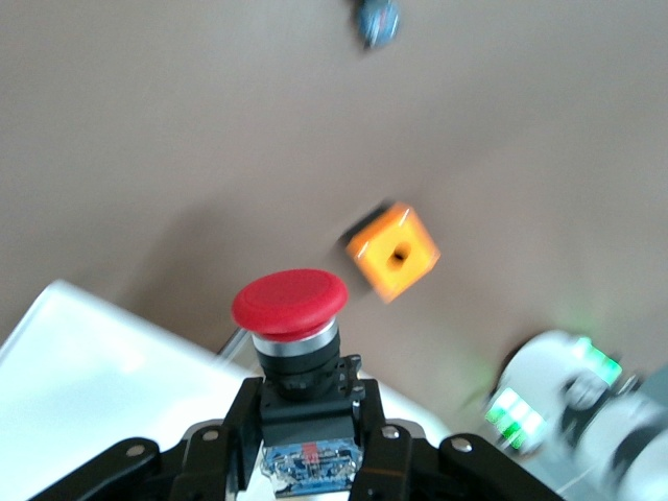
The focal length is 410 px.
**Camera-to-red button range?
A. 62 millimeters
B. 132 millimeters**
B

**I'm curious how wide the red button is.
A. 59 millimeters
B. 39 millimeters**
B

**Give an estimate of the distance between the red button at pixel [288, 305] and the orange box at pixel [392, 249].
A. 647 millimeters
B. 1243 millimeters
C. 337 millimeters**
C

